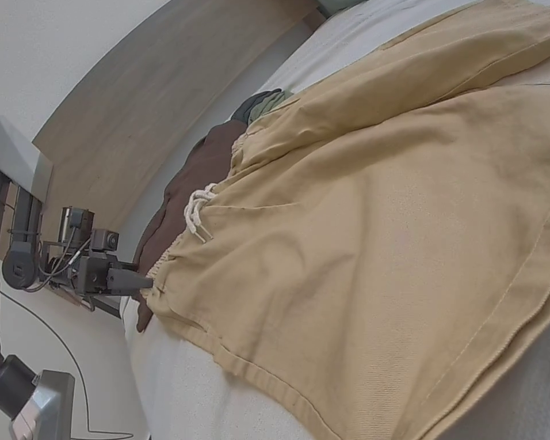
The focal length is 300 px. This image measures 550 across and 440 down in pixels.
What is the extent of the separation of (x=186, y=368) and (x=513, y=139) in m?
0.34

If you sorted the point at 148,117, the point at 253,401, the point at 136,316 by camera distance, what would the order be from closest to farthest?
the point at 253,401 → the point at 136,316 → the point at 148,117

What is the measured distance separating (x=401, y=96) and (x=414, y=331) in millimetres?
201

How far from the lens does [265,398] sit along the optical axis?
0.17 meters

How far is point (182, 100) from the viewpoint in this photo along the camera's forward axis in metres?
1.07

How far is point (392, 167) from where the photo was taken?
0.644 ft

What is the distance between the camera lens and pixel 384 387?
0.342ft

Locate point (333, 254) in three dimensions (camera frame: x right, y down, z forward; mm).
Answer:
(35, 21, 182)

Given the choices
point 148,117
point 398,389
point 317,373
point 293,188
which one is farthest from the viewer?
point 148,117

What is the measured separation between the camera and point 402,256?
0.463 feet

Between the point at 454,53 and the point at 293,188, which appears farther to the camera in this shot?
the point at 293,188

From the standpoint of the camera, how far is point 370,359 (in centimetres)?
11.8

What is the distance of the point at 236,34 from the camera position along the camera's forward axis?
1.15 m

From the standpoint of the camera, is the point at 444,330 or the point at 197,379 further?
the point at 197,379

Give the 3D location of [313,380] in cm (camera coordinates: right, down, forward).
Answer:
(1.6, 8.4, 14.5)

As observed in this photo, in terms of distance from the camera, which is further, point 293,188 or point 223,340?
point 293,188

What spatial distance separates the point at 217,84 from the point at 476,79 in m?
1.07

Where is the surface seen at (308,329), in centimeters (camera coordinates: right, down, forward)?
(1.8, 6.3, 16.8)

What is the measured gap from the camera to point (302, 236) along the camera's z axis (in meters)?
0.22

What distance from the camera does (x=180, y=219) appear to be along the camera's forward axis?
55.8cm

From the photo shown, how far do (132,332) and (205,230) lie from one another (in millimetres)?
404

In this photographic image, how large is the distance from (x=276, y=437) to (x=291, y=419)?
1.6cm

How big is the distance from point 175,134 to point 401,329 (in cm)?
107.9
